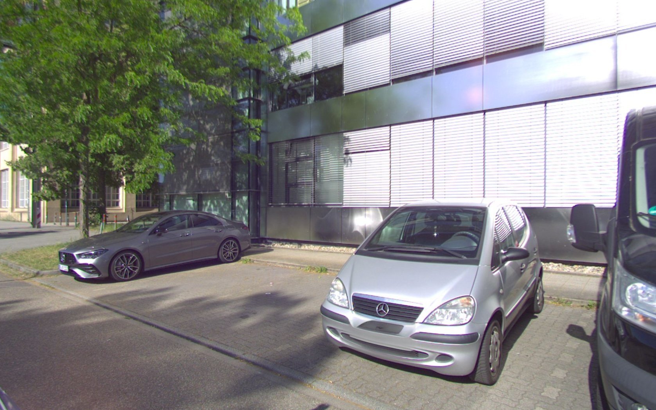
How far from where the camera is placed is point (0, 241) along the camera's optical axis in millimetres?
16778

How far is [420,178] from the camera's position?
10450 mm

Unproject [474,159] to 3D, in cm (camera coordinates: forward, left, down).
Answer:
(959, -350, -106)

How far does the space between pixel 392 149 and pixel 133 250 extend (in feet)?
23.0

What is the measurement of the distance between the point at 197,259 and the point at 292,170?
536 cm

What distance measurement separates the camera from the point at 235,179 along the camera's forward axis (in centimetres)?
1447

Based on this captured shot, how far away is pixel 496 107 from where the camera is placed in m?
9.36

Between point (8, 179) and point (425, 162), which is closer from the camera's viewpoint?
point (425, 162)

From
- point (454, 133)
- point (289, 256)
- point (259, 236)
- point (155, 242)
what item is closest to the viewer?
point (155, 242)

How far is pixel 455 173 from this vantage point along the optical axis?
9.89 meters

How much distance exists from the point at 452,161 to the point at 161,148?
7.37m

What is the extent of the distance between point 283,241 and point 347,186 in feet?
10.8

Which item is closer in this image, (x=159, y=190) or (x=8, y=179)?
(x=159, y=190)

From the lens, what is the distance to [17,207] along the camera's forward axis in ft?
107

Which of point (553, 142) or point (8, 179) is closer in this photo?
point (553, 142)

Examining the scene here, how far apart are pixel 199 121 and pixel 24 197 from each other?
26.6 m

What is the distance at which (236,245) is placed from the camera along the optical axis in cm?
1028

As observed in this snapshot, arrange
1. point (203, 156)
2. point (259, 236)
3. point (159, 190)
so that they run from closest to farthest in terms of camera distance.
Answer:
point (259, 236)
point (203, 156)
point (159, 190)

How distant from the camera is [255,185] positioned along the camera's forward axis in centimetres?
1418

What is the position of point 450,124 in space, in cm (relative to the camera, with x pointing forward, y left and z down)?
(999, -306, -197)

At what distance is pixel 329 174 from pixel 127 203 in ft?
90.6

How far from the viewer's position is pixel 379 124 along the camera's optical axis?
11094mm

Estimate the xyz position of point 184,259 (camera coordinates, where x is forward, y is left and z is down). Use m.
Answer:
(9.13, 3.41, 1.25)
